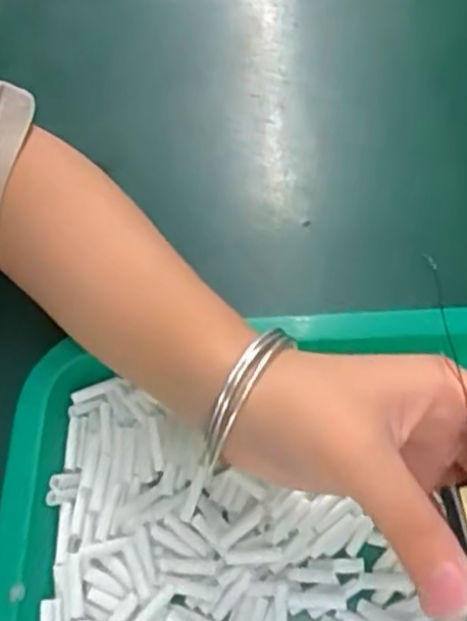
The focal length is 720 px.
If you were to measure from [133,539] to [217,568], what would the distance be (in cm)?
3.6

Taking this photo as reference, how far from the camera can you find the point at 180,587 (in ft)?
1.010

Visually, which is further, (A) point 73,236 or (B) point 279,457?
(A) point 73,236

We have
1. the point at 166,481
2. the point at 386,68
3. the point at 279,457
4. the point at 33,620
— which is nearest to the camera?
the point at 279,457

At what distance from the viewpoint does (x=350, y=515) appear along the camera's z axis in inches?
12.38

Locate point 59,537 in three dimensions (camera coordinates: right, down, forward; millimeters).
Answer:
(-69, 87, 312)

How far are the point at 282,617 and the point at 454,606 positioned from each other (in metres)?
0.103

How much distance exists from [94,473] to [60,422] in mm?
27

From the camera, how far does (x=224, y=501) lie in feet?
1.051

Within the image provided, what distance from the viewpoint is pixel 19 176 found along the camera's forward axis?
326 mm

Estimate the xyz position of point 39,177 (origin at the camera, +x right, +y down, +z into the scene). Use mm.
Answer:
(-89, -61, 327)

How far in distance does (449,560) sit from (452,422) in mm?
46

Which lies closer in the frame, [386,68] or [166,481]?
[166,481]

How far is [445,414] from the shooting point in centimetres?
24.6

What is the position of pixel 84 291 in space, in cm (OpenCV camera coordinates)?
(-6.3, -0.9, 31.0)

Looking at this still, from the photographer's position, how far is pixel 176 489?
1.069ft

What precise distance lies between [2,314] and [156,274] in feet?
0.323

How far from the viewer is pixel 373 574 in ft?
1.009

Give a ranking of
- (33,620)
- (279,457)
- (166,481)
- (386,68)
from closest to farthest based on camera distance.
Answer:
1. (279,457)
2. (33,620)
3. (166,481)
4. (386,68)

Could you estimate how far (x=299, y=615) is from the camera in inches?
12.10

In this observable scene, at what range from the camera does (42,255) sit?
0.326 meters

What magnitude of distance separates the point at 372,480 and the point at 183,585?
0.113m
